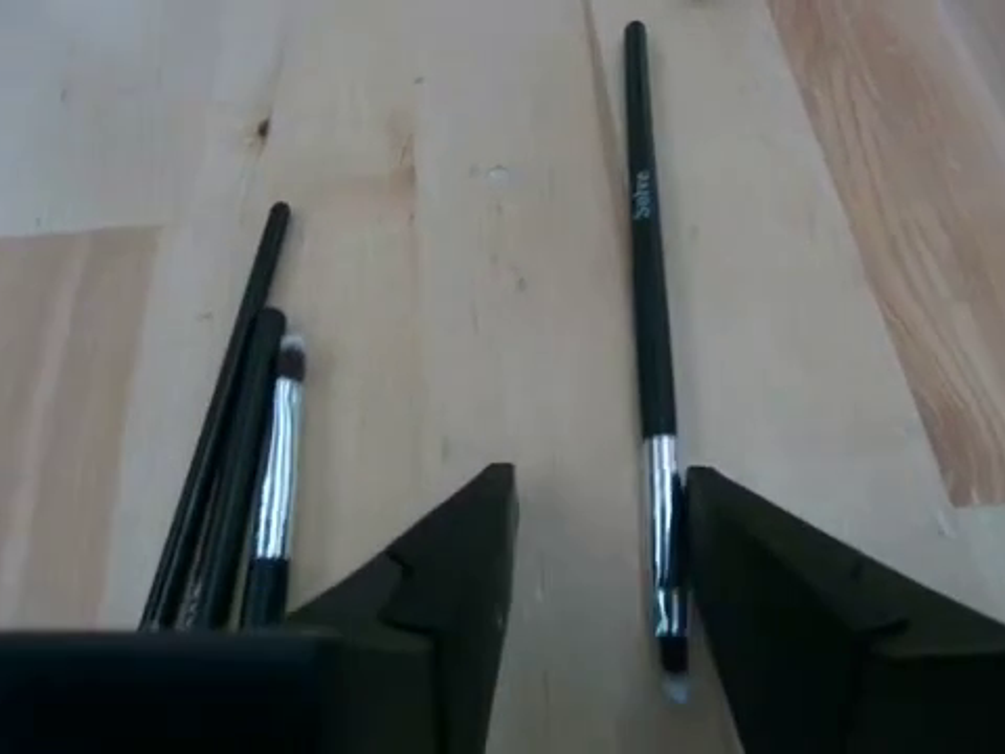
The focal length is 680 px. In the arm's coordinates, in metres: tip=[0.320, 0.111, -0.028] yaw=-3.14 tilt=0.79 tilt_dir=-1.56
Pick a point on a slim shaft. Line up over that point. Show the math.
Slim shaft: at (185, 533)
Spot straight below the gripper: (601, 495)
Error right in the picture ≈ -0.057 m
Error up in the picture ≈ -0.010 m
Picture right, in the arm's axes = (cos(yaw), sin(yaw)) = (cos(-3.14), sin(-3.14)) = (-1.000, -0.002)
Picture up, in the arm's axes = (-sin(yaw), cos(yaw)) = (0.002, -1.000)
Move = error right · picture right + error up · picture up = -0.057 · (-1.000, -0.002) + (-0.010) · (0.002, -1.000) = (0.057, 0.010) m
New position = tip + move = (0.320, 0.111) + (0.057, 0.010) = (0.377, 0.121) m
Length of the move = √(0.057² + 0.010²) = 0.058 m
Lined up before the move (within 0.02 m)? 0.058 ≥ 0.02, so no
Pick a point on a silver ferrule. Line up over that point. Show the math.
Silver ferrule: at (287, 405)
Spot straight below the gripper: (601, 495)
Error right in the picture ≈ -0.046 m
Error up in the picture ≈ 0.008 m
Picture right, in the arm's axes = (cos(yaw), sin(yaw)) = (cos(-3.14), sin(-3.14)) = (-1.000, -0.002)
Picture up, in the arm's axes = (-sin(yaw), cos(yaw)) = (0.002, -1.000)
Move = error right · picture right + error up · picture up = -0.046 · (-1.000, -0.002) + 0.008 · (0.002, -1.000) = (0.046, -0.008) m
New position = tip + move = (0.320, 0.111) + (0.046, -0.008) = (0.366, 0.103) m
Length of the move = √(0.046² + (-0.008)²) = 0.047 m
Lined up before the move (within 0.02 m)? 0.047 ≥ 0.02, so no
